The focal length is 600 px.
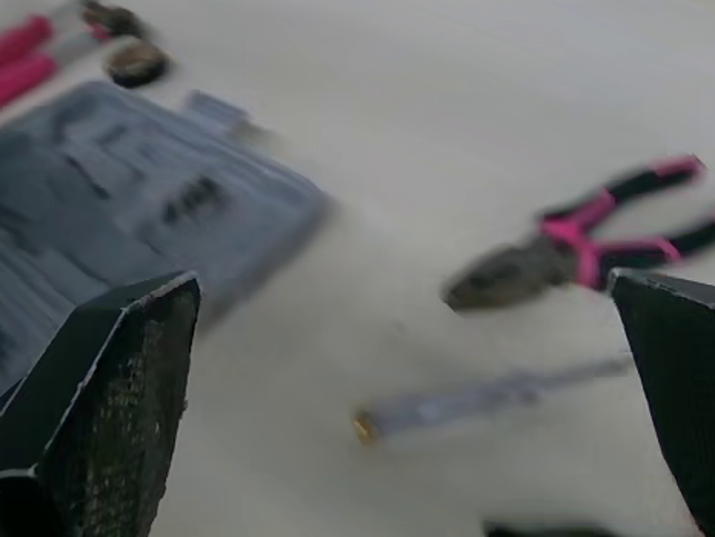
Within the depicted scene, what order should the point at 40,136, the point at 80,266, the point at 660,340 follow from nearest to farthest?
the point at 660,340 → the point at 80,266 → the point at 40,136

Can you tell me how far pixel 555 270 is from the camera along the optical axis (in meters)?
0.26

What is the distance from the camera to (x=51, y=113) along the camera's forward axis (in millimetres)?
374

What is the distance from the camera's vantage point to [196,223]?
0.29 meters

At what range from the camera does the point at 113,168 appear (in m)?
0.33

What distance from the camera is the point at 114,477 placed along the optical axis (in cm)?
6.6

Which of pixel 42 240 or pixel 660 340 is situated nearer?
pixel 660 340

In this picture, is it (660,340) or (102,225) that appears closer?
(660,340)

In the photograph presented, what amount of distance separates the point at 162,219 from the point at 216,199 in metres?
0.03

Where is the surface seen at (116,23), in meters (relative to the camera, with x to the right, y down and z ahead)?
(-0.187, -0.188, 0.455)

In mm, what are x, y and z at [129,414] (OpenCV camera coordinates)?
(-27, 17, 71)

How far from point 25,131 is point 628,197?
0.34m

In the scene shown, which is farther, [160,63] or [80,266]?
[160,63]

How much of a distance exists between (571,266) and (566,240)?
14 millimetres

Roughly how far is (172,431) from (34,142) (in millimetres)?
332

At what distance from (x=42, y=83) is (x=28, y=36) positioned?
0.06 metres

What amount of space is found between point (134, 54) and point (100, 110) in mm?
68

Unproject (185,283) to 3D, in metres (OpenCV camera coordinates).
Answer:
(-0.027, 0.002, 0.095)

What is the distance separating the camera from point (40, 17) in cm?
46.9

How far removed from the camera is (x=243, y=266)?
271 mm

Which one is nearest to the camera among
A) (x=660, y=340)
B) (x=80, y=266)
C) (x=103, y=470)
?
(x=103, y=470)

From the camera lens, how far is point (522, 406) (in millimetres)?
225

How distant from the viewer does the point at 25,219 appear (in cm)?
30.7
